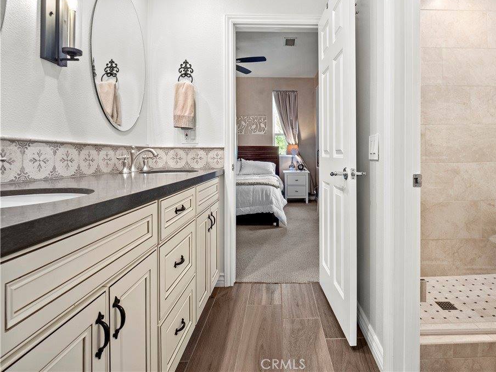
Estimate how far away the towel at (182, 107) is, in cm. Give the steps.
Edges: (185, 80), (183, 129)
True size: about 35.6 cm
Size in pixels = sqrt((185 - 183)^2 + (129 - 80)^2) = 49 px
Focal length: about 260 px
Distance from the camera = focal length * true size / size in pixels = 260 * 35.6 / 49 = 188.9 cm
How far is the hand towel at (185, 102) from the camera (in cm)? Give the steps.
Edges: (184, 81), (184, 128)
True size: about 35.4 cm
Size in pixels = 128 - 81 = 47 px
Distance from the camera = focal length * true size / size in pixels = 260 * 35.4 / 47 = 195.8 cm
